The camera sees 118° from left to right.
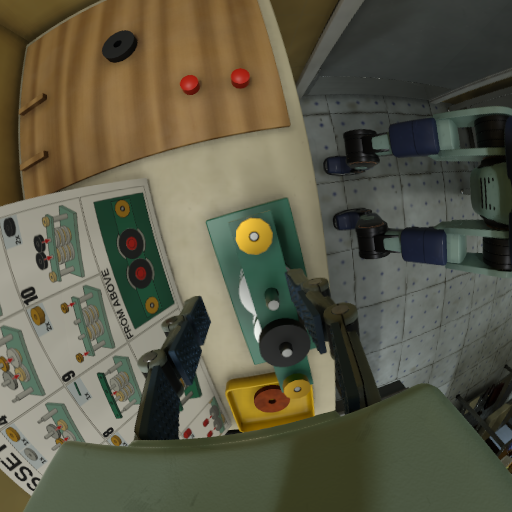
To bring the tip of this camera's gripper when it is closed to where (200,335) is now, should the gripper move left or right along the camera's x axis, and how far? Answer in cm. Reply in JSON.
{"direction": "left", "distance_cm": 3.1}

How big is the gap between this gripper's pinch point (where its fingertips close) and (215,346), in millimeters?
202

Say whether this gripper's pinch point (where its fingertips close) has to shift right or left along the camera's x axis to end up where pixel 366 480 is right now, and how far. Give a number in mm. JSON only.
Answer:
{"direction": "right", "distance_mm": 23}

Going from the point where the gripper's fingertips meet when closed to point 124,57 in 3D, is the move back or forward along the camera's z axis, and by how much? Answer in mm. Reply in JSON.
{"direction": "forward", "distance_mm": 60}

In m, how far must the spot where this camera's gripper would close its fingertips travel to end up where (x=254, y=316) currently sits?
0.116

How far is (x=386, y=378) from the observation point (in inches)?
53.74

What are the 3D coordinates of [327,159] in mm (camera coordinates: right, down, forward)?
(315, -426, 1011)

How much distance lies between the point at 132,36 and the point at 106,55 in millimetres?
43

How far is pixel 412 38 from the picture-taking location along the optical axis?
0.432m

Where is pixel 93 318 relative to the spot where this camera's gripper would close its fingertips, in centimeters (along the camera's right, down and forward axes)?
(-15.4, 2.5, 3.8)

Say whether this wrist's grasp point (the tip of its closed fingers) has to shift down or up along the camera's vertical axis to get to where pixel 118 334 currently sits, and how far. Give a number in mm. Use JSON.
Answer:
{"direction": "down", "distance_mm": 47}

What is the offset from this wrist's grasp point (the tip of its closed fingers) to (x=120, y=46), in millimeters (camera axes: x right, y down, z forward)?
(-175, -317, 47)

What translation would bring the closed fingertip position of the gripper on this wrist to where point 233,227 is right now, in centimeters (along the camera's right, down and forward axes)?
(-1.3, -6.1, 4.6)

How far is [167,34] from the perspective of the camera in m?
0.226

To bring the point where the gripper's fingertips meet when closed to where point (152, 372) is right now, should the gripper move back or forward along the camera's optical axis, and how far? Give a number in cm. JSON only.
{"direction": "back", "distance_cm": 6.9}

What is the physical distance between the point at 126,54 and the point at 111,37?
0.046 metres

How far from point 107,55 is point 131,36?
0.135 ft

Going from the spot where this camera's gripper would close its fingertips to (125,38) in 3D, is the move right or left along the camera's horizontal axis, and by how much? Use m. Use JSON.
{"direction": "left", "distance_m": 0.170}

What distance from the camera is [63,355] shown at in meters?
0.169

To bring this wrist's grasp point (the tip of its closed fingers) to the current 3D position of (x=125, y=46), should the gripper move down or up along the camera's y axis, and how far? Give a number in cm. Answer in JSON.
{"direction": "up", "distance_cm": 31.5}
